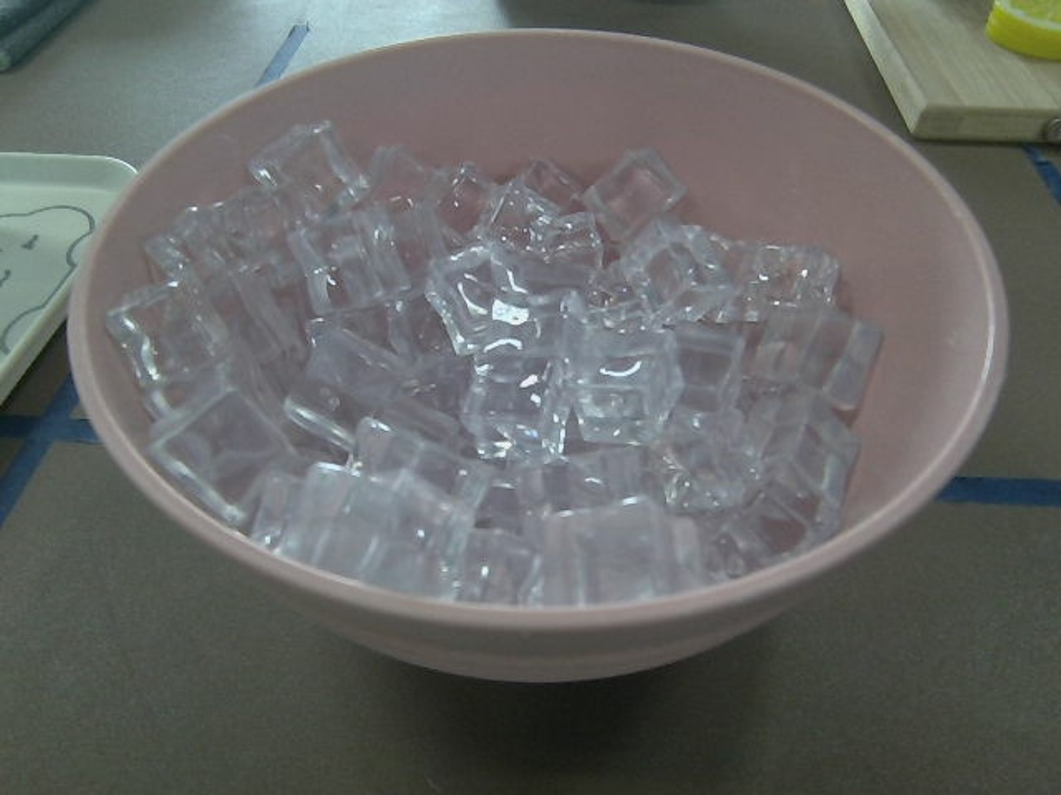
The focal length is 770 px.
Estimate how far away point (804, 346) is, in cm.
20.1
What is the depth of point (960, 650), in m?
0.209
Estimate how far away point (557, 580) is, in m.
0.134
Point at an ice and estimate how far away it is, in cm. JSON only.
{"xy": [639, 189], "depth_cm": 24.7}
